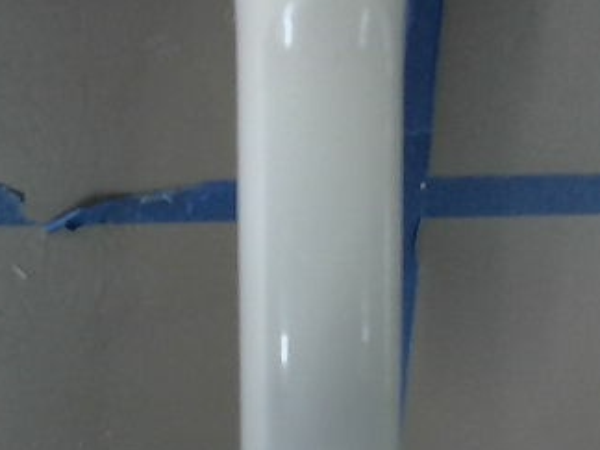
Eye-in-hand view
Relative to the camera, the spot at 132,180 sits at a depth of 18.2 centimeters.
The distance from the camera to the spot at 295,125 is 12.3 centimeters.
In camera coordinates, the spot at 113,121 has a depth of 17.6 centimeters.
